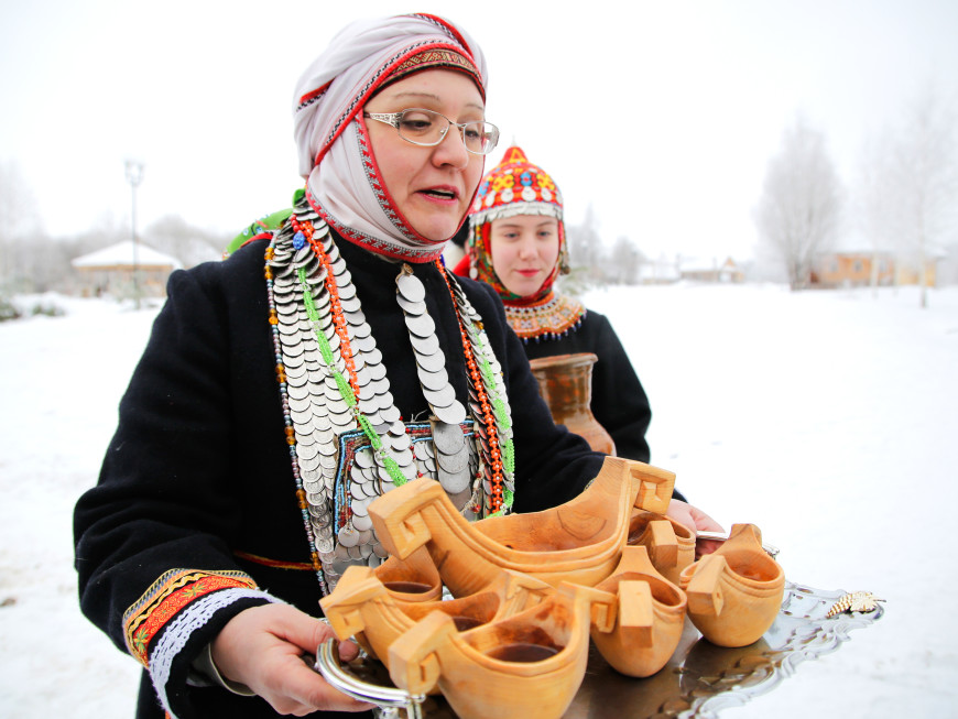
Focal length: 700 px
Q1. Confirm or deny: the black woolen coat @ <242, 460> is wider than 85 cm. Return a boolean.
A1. false

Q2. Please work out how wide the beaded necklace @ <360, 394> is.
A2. 23.9 cm

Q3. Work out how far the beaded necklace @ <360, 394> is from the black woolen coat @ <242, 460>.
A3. 13.9 cm

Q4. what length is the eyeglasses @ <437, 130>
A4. 14.9 cm

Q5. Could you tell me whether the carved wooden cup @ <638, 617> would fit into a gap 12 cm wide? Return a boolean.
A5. true

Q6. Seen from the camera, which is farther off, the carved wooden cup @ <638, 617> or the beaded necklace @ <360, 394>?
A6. the beaded necklace

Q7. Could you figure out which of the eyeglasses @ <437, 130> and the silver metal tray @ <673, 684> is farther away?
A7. the eyeglasses

